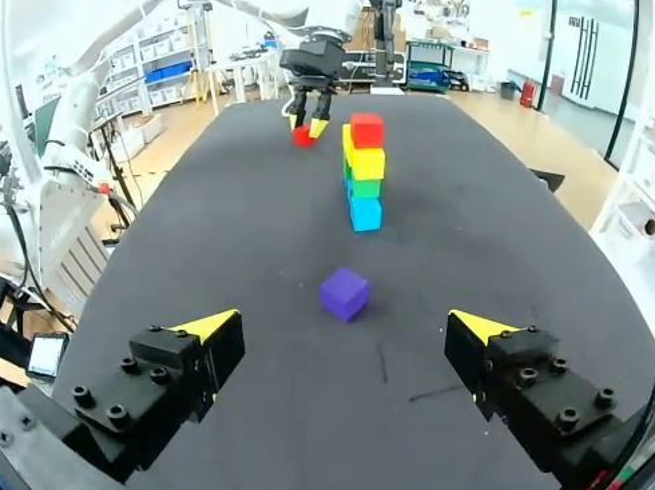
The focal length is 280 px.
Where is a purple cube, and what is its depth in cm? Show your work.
Pixel: (344, 293)
Edges: (328, 309), (360, 277)
Apparent span = √((360 - 328)² + (309 - 277)²) = 45 px
Physical span ≈ 3.9 cm
Depth = focal length × physical span / apparent span = 280 × 3.9 / 45 = 24.3 cm
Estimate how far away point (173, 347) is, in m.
0.061
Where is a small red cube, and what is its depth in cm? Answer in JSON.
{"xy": [302, 139], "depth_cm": 49.9}
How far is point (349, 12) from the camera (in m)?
0.406
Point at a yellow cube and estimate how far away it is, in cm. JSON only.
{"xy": [368, 162], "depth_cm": 29.0}
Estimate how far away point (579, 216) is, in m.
1.588
